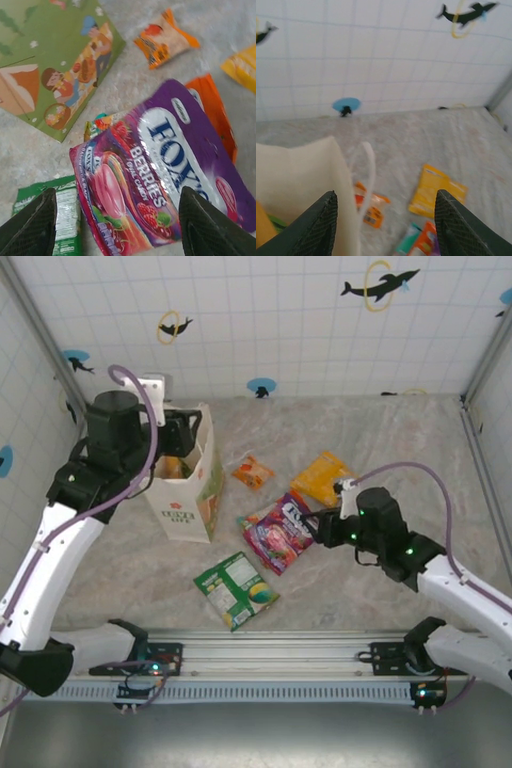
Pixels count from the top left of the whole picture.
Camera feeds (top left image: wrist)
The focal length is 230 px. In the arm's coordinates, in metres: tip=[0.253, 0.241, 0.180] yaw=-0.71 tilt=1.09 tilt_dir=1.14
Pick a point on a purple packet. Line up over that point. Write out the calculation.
Purple packet: at (170, 169)
Where the gripper would land: (200, 233)
Gap right in the picture: about 0.000 m
Gap up in the picture: about 0.040 m
Picture right, in the arm's axes = (cos(yaw), sin(yaw)) = (cos(-0.71), sin(-0.71)) = (0.758, -0.652)
Picture up, in the arm's axes = (-sin(yaw), cos(yaw)) = (0.652, 0.758)
Move = gap right * picture right + gap up * picture up = 0.000 * (0.758, -0.652) + 0.040 * (0.652, 0.758) = (0.026, 0.030) m
Target = tip + move = (0.253, 0.241) + (0.026, 0.030) = (0.279, 0.271) m
Length of the move = sqrt(0.026^2 + 0.030^2) = 0.040 m
Already lined up (within 0.02 m)? 0.040 >= 0.02, so no
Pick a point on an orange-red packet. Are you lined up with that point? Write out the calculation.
Orange-red packet: at (211, 110)
Where the gripper would land: (200, 233)
Gap right in the picture: about 0.039 m
Gap up in the picture: about 0.098 m
Picture right, in the arm's axes = (cos(yaw), sin(yaw)) = (cos(-0.71), sin(-0.71)) = (0.758, -0.652)
Picture up, in the arm's axes = (-sin(yaw), cos(yaw)) = (0.652, 0.758)
Move = gap right * picture right + gap up * picture up = 0.039 * (0.758, -0.652) + 0.098 * (0.652, 0.758) = (0.093, 0.049) m
Target = tip + move = (0.253, 0.241) + (0.093, 0.049) = (0.346, 0.290) m
Length of the move = sqrt(0.093^2 + 0.049^2) = 0.105 m
Lined up (within 0.02 m)? 0.105 >= 0.02, so no
